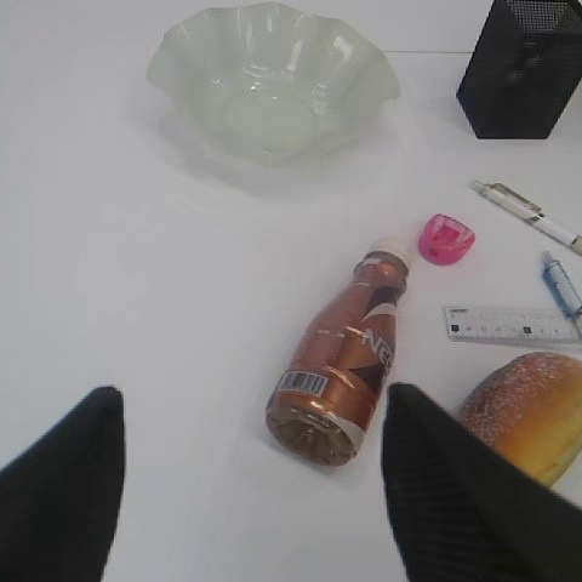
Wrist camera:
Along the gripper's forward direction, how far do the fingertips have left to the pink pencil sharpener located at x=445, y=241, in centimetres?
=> 34.0
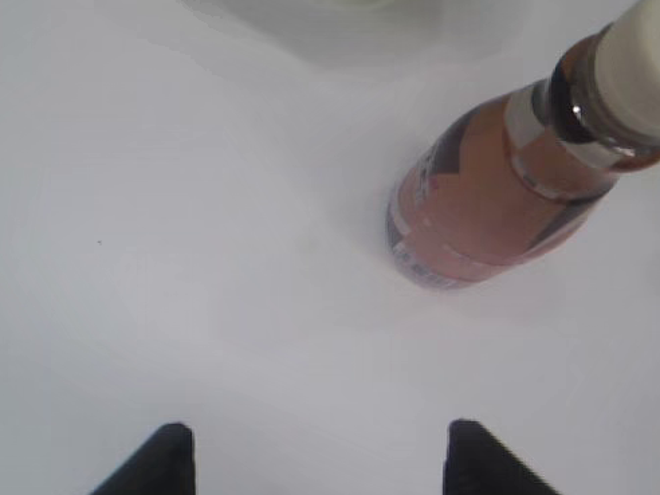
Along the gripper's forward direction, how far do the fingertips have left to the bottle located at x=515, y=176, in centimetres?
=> 9.1
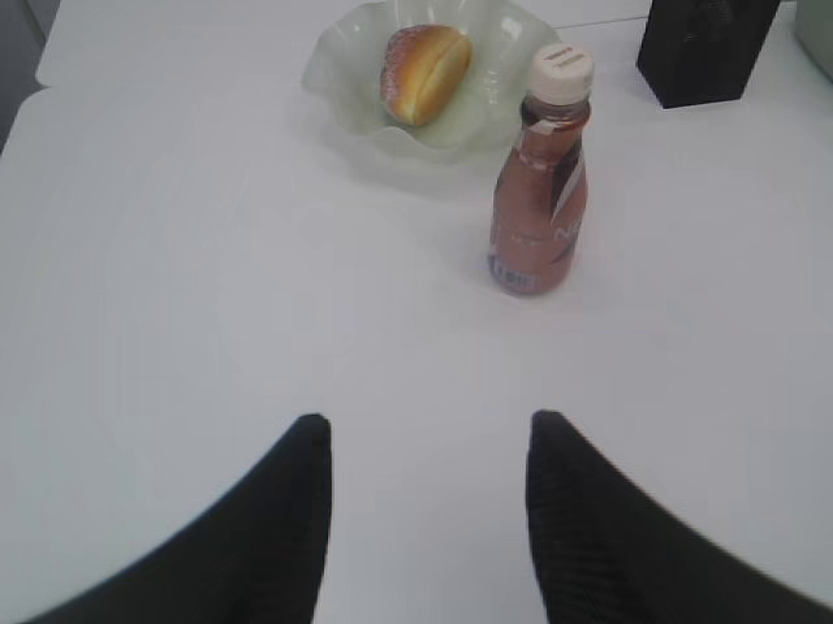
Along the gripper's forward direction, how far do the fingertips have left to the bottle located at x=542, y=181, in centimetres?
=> 25.2
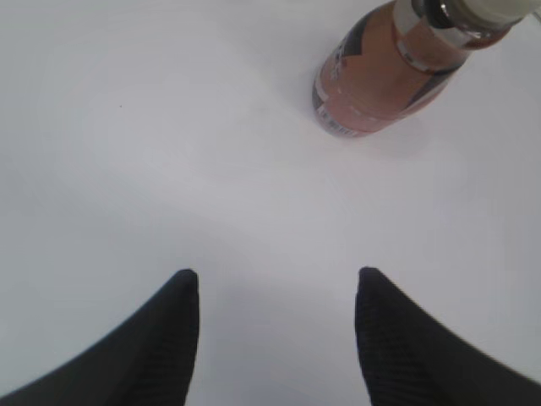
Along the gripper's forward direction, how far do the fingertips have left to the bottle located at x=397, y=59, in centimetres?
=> 8.8
